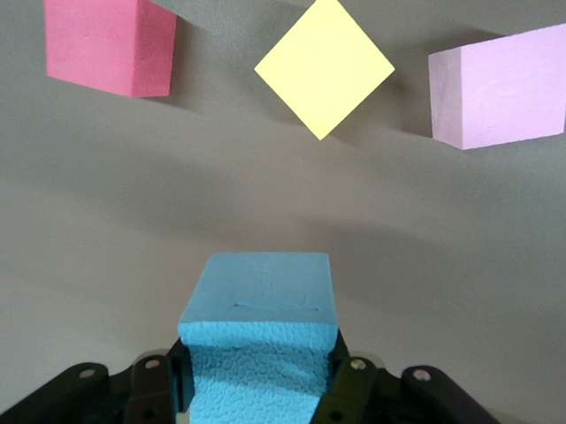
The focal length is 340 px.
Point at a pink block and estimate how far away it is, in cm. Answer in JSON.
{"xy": [498, 90], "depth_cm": 20.4}
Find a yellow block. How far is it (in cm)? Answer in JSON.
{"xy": [325, 65], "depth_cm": 20.4}
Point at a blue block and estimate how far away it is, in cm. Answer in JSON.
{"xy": [258, 324], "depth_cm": 12.1}
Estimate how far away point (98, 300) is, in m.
0.36
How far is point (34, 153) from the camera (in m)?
0.31
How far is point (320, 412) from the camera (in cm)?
8.5
